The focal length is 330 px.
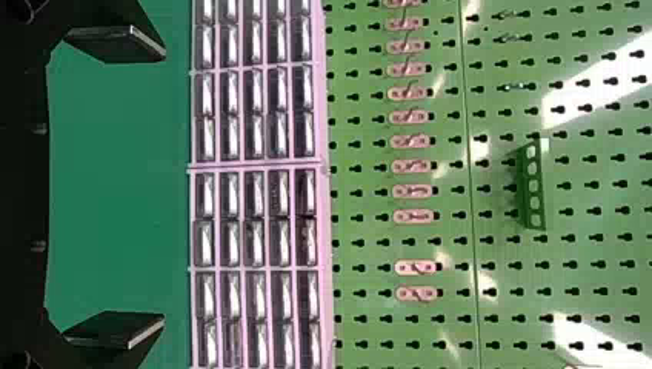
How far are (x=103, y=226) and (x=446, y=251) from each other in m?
0.562

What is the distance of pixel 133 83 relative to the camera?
42.8 centimetres

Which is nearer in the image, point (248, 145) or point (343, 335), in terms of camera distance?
point (248, 145)

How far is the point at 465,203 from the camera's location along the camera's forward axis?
647mm

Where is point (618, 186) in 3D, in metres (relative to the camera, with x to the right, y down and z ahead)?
(0.552, -0.001, 0.622)

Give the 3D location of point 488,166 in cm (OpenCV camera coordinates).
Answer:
(31.4, -4.1, 64.7)

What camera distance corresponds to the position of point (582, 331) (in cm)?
60.7

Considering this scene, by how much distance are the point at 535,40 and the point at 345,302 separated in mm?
643

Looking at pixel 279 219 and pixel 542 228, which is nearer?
pixel 279 219

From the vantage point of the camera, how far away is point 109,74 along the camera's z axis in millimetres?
389

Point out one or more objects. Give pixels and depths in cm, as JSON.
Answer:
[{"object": "green slotted holder", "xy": [532, 185], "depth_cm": 59.9}]

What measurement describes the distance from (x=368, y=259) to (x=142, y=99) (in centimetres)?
47.4

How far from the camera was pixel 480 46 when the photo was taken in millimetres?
664

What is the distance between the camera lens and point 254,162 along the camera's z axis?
1.780 feet

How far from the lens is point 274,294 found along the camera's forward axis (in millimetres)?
526

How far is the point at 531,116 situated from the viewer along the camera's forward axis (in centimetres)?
64.4

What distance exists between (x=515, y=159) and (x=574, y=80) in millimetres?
191

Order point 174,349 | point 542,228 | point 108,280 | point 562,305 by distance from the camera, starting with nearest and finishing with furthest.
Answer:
1. point 108,280
2. point 174,349
3. point 542,228
4. point 562,305
